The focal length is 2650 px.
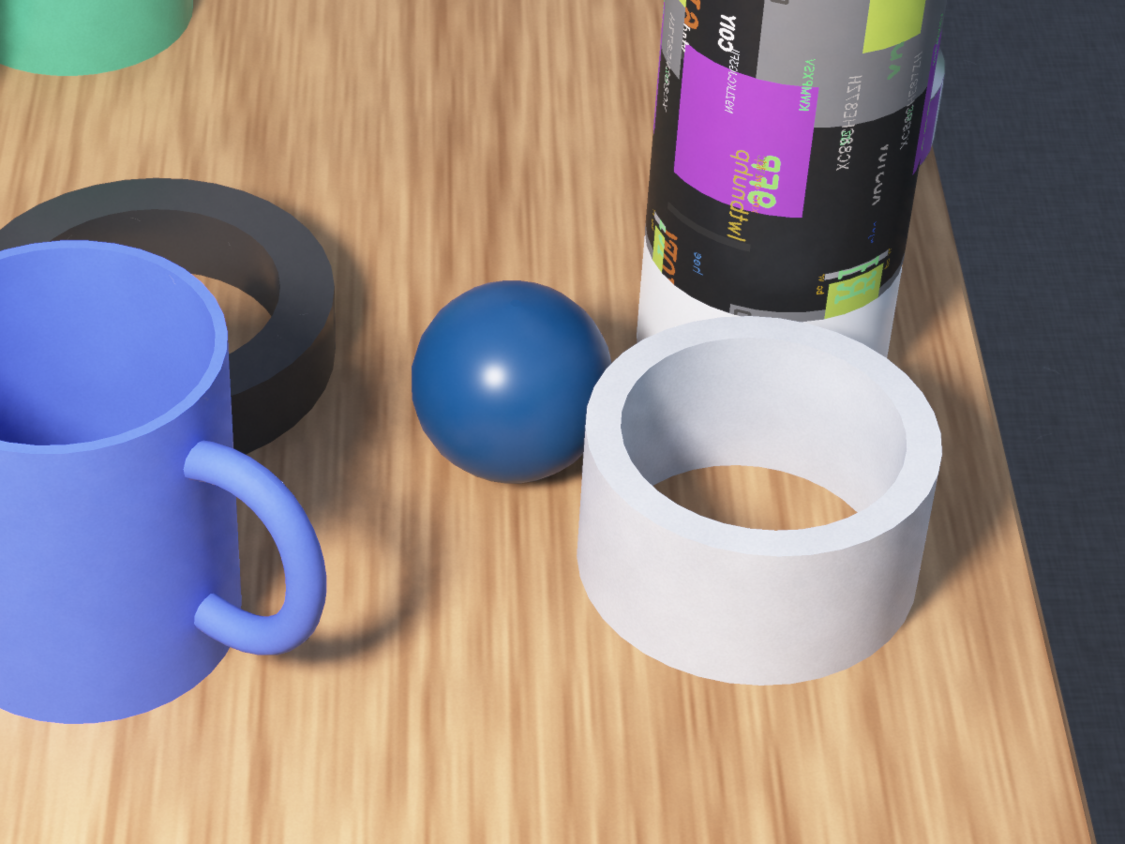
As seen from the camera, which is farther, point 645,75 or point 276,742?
point 645,75

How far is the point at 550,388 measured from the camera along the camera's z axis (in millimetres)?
716

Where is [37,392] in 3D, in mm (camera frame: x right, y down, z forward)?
(-139, -8, 702)

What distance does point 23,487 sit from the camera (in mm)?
623

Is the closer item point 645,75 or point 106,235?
point 106,235

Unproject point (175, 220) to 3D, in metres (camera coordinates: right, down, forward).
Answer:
(-0.117, -0.061, 0.803)

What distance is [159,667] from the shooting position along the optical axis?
0.68m

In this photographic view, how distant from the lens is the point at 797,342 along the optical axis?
0.73 m

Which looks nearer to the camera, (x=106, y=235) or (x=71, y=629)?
(x=71, y=629)

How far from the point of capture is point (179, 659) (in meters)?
0.68

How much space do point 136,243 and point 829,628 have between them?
256 mm

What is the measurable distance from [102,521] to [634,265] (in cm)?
24.7

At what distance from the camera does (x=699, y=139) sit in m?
0.72

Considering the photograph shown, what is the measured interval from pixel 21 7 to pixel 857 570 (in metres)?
0.36

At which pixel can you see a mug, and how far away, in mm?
(130,504), 634 mm

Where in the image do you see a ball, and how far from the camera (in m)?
(508, 380), 0.714 m

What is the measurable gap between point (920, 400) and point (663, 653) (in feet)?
0.32

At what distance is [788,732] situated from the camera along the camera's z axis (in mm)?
688

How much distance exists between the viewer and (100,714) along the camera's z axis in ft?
2.22
